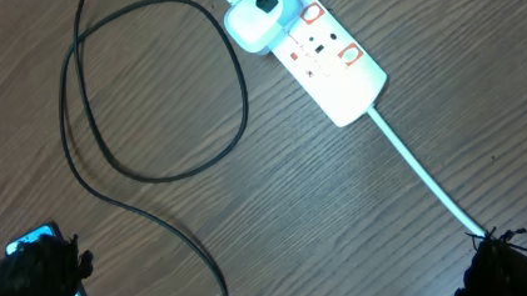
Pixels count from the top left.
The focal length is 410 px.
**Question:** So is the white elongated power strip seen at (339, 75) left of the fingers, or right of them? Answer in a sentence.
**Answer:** Relative to my fingers, the white elongated power strip seen at (339, 75) is on my right.

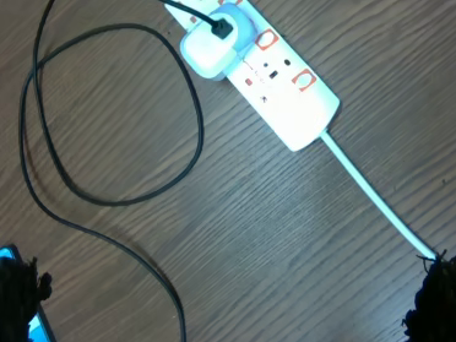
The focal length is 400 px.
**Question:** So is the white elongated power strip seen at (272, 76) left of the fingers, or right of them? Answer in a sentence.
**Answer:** Relative to my fingers, the white elongated power strip seen at (272, 76) is on my right.

